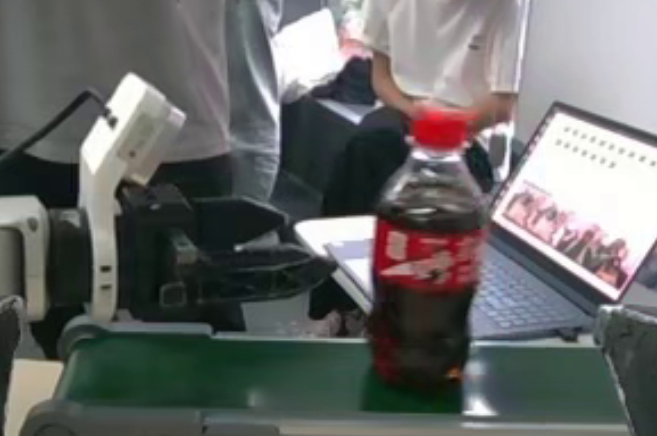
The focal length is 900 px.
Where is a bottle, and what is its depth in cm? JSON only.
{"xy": [428, 212], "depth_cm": 46.0}
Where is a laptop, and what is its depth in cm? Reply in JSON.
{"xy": [596, 189], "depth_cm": 109.3}
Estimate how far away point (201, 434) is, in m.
0.463
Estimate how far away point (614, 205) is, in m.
1.067
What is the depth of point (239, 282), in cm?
46.1
